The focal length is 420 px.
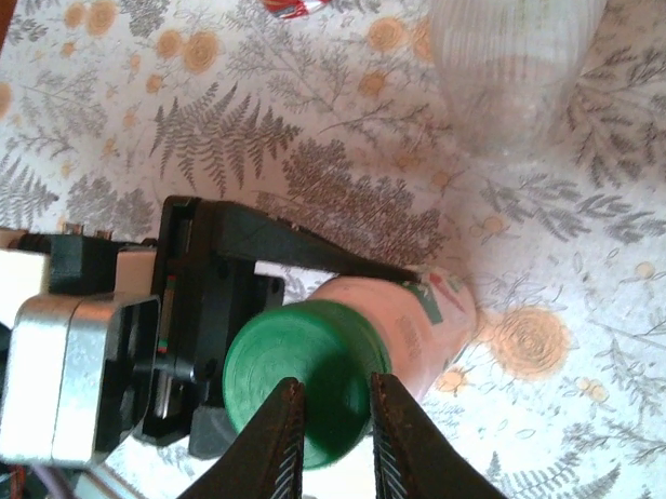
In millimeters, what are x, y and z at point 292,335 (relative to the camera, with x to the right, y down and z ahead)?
(-9, 20, 98)

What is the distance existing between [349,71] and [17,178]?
396 millimetres

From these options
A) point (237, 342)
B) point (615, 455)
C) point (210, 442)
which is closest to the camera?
point (237, 342)

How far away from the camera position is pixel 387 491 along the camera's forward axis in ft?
0.259

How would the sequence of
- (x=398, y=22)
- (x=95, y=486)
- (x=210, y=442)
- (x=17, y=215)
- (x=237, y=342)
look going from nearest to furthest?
(x=237, y=342), (x=210, y=442), (x=398, y=22), (x=95, y=486), (x=17, y=215)

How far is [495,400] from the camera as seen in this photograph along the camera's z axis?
0.268m

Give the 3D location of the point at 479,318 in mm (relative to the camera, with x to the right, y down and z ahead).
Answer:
(96, 45, 276)

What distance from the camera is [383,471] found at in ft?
0.269

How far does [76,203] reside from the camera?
0.427 m

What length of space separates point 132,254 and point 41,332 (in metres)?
0.062

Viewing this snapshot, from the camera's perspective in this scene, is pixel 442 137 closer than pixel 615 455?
No

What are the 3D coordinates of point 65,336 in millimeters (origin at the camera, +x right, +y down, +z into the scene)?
(-63, 20, 97)

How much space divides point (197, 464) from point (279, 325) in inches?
12.43

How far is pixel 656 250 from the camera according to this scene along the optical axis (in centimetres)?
24.4

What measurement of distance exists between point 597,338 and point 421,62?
0.721 feet

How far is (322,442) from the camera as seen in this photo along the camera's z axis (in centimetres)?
9.3

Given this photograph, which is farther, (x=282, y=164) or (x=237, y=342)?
(x=282, y=164)

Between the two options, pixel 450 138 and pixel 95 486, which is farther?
pixel 95 486

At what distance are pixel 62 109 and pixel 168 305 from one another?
0.405 meters

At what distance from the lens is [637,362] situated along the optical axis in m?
0.242

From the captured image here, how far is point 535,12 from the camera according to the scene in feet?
0.453

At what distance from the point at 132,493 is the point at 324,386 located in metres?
0.372

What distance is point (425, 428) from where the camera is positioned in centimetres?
6.6
